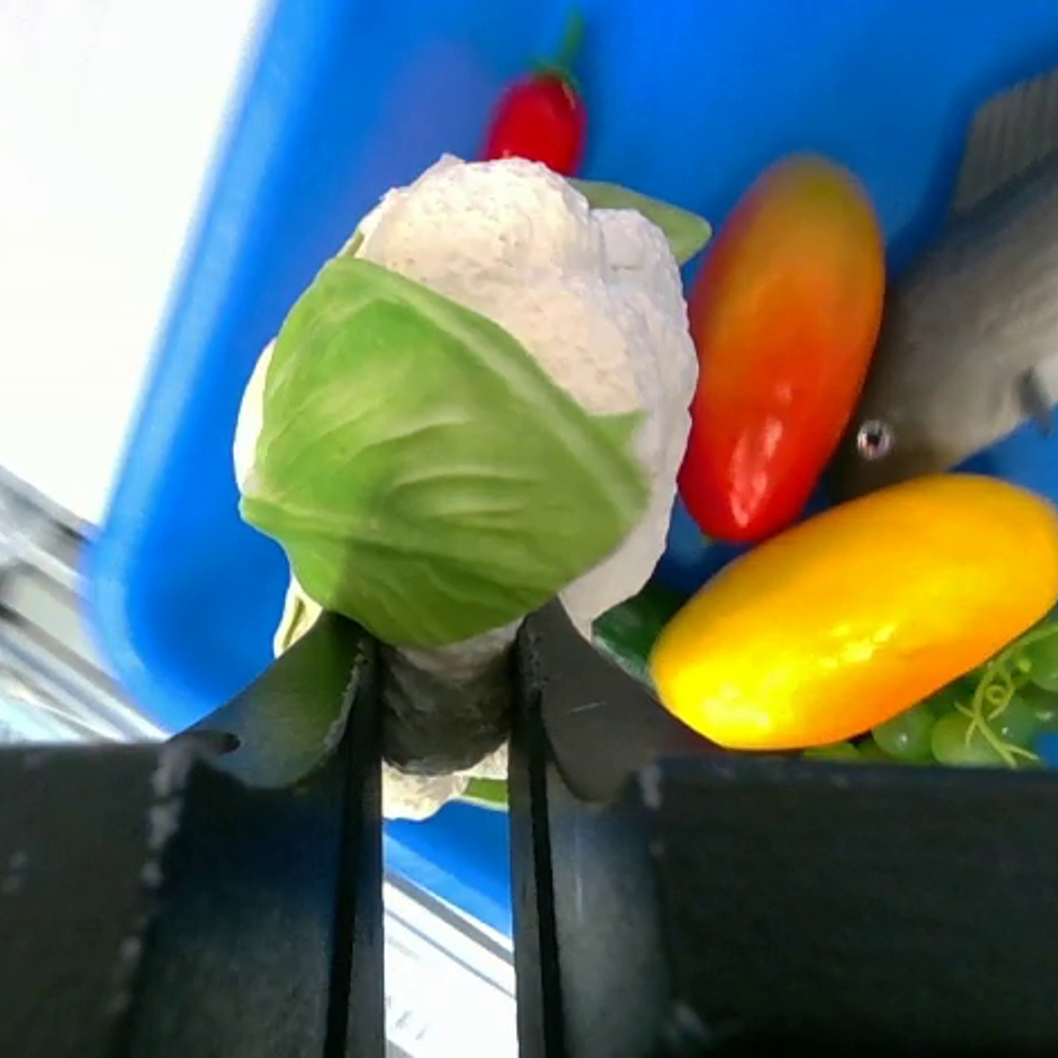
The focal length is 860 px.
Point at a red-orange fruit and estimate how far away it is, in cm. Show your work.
Location: (785, 338)
Edge pixels: (772, 536), (796, 157)
Span in pixels = sqrt((796 - 772)^2 + (536 - 157)^2) = 380 px
True span ≈ 11.3 cm
Distance from the camera = focal length * true span / span in pixels = 860 * 11.3 / 380 = 25.6 cm
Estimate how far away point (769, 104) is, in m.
0.275
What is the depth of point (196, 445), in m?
0.236
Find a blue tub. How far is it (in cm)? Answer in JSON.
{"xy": [398, 115], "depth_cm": 23.2}
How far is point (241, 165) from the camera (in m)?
0.205
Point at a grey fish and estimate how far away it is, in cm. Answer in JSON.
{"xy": [1054, 281], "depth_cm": 23.3}
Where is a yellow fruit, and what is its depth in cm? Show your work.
Location: (861, 607)
Edge pixels: (810, 519), (917, 703)
Span in pixels = sqrt((917 - 810)^2 + (703 - 519)^2) = 213 px
True span ≈ 5.9 cm
Distance from the camera = focal length * true span / span in pixels = 860 * 5.9 / 213 = 23.8 cm
